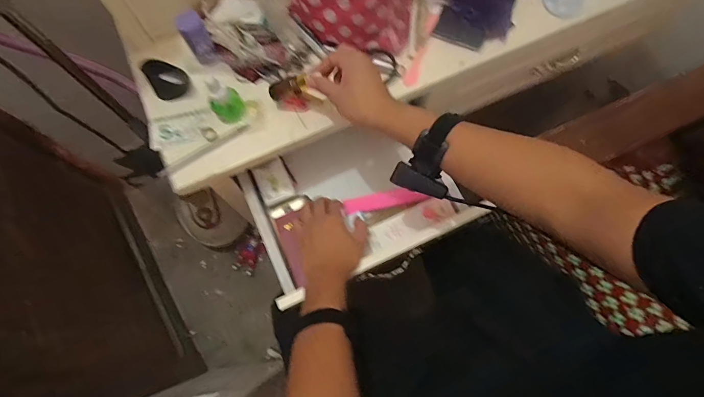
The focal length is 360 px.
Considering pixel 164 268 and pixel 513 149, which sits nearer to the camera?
pixel 513 149

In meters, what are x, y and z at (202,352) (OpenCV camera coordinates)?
(-0.458, 0.469, 1.114)

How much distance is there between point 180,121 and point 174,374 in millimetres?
798

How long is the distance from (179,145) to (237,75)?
5.39 inches

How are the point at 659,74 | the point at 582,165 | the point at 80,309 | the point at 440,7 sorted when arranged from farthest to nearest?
the point at 659,74, the point at 80,309, the point at 440,7, the point at 582,165

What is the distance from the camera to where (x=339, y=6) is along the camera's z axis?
494 mm

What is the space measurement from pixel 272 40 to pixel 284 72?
0.176 ft

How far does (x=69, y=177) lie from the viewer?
1.03 meters

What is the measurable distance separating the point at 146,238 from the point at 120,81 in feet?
2.33

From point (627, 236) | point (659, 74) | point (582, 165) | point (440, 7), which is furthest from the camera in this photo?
point (659, 74)

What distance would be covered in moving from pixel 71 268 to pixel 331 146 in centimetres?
72.7

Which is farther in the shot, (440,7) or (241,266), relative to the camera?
(241,266)

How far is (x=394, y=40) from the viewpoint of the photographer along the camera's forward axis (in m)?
0.55

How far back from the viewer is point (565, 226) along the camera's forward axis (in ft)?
1.12

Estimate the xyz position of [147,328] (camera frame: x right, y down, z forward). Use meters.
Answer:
(-0.565, 0.358, 1.009)

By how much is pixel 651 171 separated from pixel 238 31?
903mm

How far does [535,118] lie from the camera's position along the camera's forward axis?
1.46 m

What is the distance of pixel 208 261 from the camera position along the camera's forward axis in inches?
46.74

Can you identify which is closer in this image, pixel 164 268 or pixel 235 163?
pixel 235 163

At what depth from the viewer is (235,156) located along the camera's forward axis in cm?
52.2

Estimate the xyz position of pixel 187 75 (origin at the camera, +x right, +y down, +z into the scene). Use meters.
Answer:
(-0.250, -0.186, 0.553)

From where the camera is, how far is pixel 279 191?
61.8cm

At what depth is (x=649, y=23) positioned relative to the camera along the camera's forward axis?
784 mm
